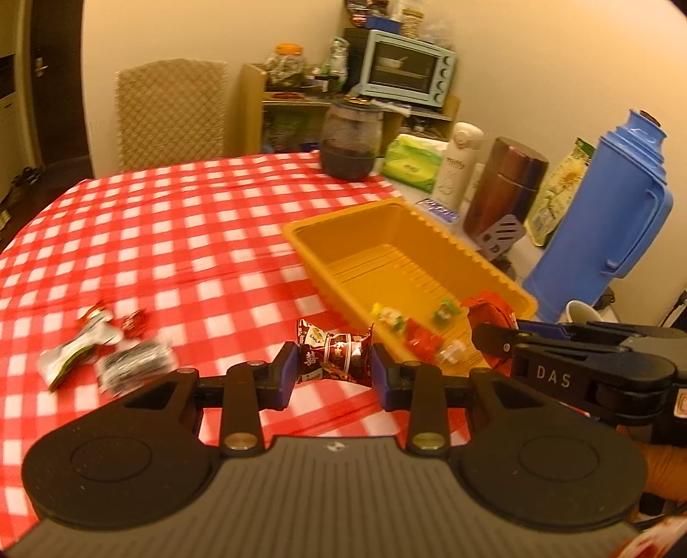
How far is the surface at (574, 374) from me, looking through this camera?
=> 3.8 in
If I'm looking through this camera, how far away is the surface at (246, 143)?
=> 46.7 in
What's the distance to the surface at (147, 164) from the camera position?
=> 40.2 in
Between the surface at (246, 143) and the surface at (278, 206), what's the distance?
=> 32.1 in
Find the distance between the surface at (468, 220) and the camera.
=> 22.5 in
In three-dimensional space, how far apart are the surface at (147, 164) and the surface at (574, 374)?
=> 51.5 in
